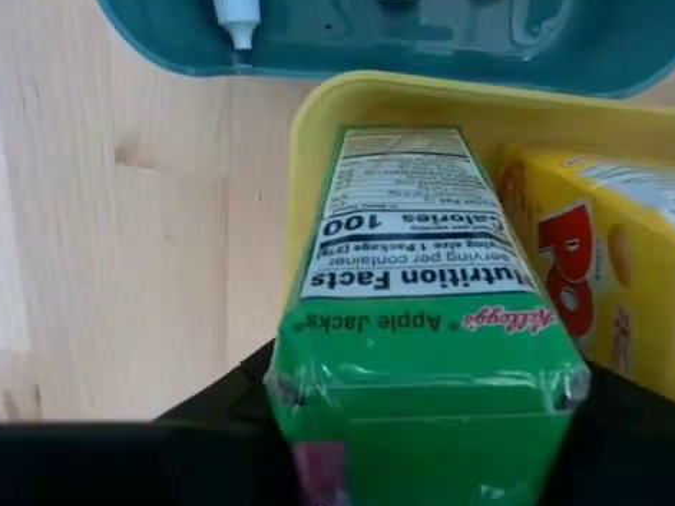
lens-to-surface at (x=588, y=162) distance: 107 millimetres
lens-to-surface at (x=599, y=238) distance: 88 millimetres
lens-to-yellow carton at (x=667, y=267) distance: 70 millimetres
